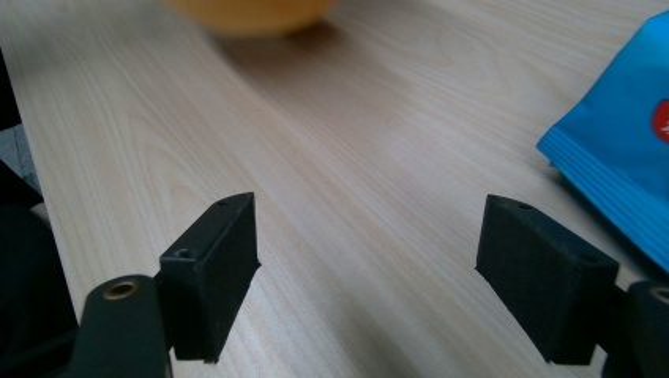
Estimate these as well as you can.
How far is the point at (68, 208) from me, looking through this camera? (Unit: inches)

Estimated at 7.8 in.

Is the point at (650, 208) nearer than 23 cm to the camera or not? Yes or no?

Yes.

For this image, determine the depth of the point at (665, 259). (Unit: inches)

I'd estimate 4.1 in.

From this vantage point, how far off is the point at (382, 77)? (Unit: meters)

It's about 0.199 m away.

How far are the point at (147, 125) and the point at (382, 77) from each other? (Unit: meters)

I'd say 0.153 m.

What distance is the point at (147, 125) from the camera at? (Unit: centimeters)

22.2 cm, roughly.

